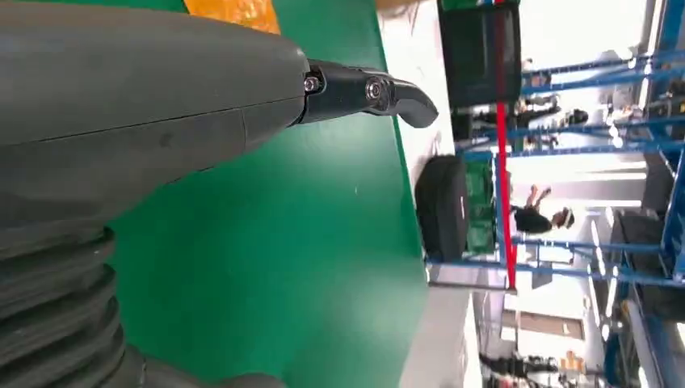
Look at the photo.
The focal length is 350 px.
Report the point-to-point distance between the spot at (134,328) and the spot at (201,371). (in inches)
3 in
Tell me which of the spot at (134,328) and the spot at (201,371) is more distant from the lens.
the spot at (201,371)
